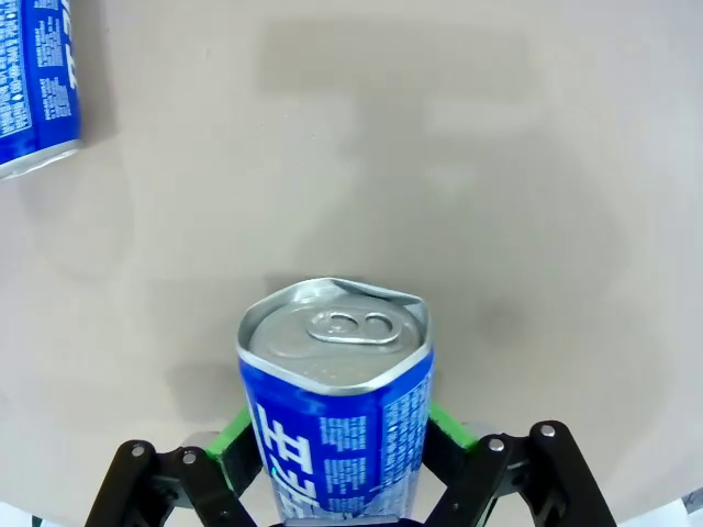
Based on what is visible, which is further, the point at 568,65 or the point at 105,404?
the point at 105,404

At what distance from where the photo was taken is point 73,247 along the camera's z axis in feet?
0.389

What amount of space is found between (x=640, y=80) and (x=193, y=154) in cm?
14.9

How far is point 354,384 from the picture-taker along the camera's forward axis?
8.4cm

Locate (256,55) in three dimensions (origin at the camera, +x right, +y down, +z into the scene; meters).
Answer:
(-0.026, -0.060, 0.097)

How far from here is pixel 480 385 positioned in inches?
5.63

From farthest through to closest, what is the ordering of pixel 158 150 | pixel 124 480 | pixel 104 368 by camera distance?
pixel 104 368 > pixel 158 150 > pixel 124 480

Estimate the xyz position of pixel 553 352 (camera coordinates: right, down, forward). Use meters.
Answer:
(0.079, 0.032, 0.138)

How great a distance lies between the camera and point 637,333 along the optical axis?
136 millimetres

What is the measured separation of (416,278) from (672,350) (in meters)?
0.139

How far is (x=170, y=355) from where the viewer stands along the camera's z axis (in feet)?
0.447

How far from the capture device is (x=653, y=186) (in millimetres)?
111

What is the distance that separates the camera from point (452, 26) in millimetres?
94

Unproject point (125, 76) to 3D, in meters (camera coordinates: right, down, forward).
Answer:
(-0.069, -0.060, 0.097)

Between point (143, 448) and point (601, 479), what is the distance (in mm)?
238

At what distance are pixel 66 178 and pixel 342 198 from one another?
0.096m

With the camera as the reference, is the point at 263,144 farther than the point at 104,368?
No

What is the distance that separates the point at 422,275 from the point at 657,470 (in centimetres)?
23.7

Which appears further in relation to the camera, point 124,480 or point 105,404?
point 105,404

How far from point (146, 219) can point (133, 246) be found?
0.012m

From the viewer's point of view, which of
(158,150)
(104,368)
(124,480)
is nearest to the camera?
(124,480)

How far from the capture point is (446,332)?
13.3 cm

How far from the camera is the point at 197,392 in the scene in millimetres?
143
